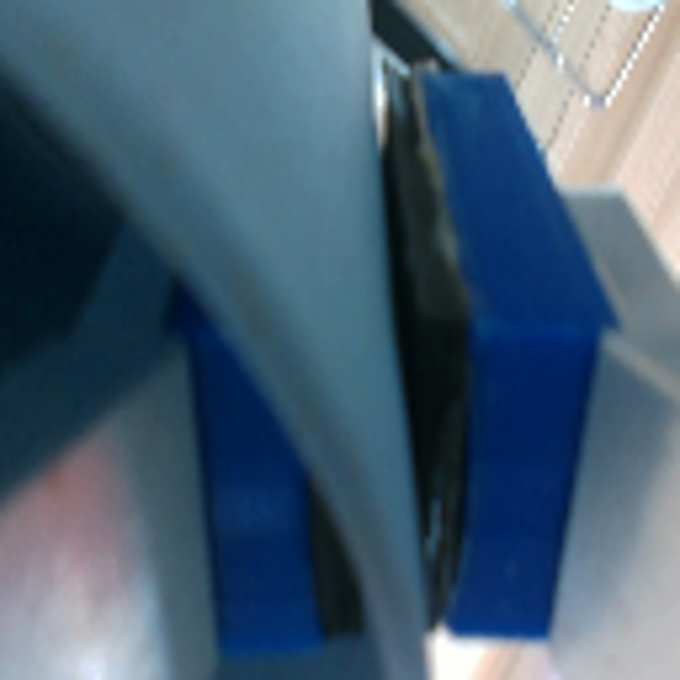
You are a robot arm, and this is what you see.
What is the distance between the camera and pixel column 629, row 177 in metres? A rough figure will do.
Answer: approximately 0.40 m
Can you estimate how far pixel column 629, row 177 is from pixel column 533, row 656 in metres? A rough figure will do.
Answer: approximately 0.28 m
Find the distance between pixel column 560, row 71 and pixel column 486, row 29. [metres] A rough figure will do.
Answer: approximately 0.05 m
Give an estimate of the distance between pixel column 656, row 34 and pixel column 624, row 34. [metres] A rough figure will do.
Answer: approximately 0.02 m
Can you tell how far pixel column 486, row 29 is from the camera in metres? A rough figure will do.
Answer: approximately 0.36 m
